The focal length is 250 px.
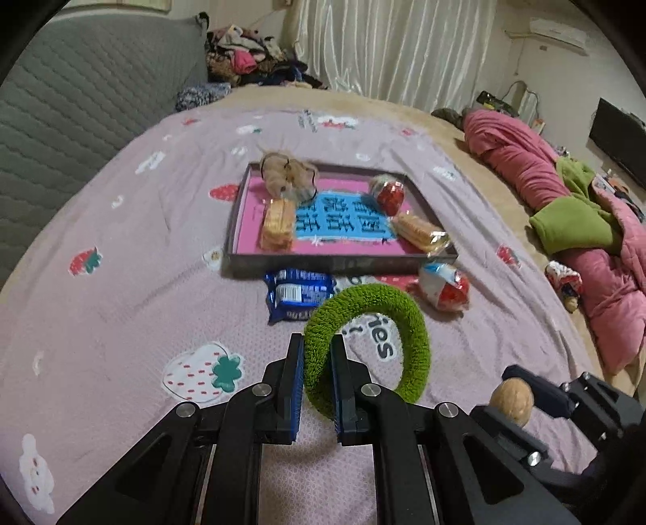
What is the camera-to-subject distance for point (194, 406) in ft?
0.222

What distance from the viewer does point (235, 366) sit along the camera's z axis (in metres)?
0.206

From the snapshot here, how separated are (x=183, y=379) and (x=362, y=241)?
27.7 cm

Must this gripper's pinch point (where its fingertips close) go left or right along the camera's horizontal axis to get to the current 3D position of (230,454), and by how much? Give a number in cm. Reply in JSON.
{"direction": "left", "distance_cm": 2.3}

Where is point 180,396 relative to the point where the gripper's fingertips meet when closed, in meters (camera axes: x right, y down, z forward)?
(-0.120, 0.069, 0.043)

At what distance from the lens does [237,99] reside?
92.3 cm

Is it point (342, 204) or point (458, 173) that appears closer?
point (342, 204)

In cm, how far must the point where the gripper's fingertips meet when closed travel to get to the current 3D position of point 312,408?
9.7

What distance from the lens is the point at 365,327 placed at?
0.831ft

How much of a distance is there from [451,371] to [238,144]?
57.6cm

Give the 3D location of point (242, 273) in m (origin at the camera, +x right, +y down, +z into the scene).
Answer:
(-0.090, -0.004, 0.280)

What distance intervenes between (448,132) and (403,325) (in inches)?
52.09

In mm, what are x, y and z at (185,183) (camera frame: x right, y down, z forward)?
(-240, -168, 378)

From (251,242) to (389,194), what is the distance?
0.727 feet

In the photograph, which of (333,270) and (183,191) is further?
(183,191)

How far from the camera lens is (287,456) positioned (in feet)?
0.522

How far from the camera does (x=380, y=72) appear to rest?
1.802m

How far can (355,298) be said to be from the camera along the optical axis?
0.121 metres

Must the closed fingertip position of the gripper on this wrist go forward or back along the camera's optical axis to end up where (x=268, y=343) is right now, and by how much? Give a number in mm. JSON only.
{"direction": "forward", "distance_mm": 98}

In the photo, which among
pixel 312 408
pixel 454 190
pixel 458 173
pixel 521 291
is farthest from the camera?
pixel 458 173

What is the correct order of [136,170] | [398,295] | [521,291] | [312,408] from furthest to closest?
[136,170] > [521,291] > [312,408] > [398,295]

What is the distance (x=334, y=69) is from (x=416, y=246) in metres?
2.332

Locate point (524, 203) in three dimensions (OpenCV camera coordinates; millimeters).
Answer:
(685, -246, 596)

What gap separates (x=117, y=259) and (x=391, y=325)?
35.2 cm

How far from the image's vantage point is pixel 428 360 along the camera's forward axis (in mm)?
123

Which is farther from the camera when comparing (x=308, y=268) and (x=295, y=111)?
(x=295, y=111)

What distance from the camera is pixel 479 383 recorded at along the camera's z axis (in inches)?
8.28
